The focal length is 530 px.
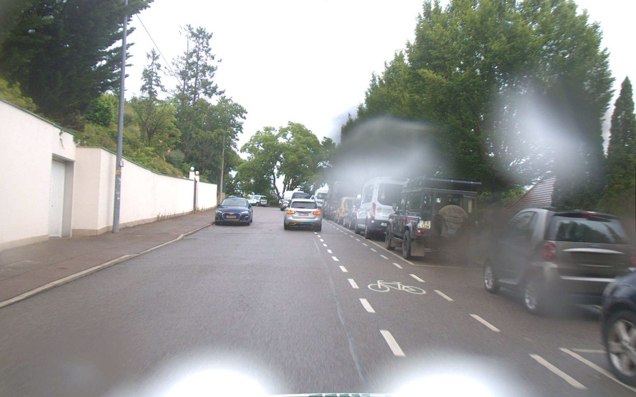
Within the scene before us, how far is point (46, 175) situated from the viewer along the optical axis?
14200 mm

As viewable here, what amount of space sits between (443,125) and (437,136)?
29.5 inches

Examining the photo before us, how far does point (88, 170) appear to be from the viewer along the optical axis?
60.1 ft

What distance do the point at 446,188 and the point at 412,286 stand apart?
15.3ft

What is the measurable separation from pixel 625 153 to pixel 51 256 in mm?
15667

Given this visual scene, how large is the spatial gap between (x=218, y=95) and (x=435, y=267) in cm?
4824

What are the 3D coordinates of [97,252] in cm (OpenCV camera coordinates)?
(-550, 133, 1303)

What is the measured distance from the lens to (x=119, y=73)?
21613mm

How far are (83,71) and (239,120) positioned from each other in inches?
1367

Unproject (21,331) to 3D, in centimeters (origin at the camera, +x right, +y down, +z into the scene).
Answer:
(-343, 148, 609)

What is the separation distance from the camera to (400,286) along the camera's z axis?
966 cm

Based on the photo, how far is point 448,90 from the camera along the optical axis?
15053 mm

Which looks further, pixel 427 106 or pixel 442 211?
pixel 427 106

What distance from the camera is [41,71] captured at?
16779 mm

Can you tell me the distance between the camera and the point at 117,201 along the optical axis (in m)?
19.1

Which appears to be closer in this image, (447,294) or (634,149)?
(447,294)

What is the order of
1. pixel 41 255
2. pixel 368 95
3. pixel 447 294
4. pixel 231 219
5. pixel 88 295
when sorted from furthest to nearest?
1. pixel 231 219
2. pixel 368 95
3. pixel 41 255
4. pixel 447 294
5. pixel 88 295

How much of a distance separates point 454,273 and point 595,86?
7.66m

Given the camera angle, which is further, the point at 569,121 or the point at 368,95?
the point at 368,95

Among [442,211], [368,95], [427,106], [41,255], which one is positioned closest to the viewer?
[41,255]

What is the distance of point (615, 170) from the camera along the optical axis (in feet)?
52.8

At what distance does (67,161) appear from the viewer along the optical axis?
18.1 m

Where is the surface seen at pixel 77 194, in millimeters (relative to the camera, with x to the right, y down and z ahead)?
(-8384, -23, 18229)
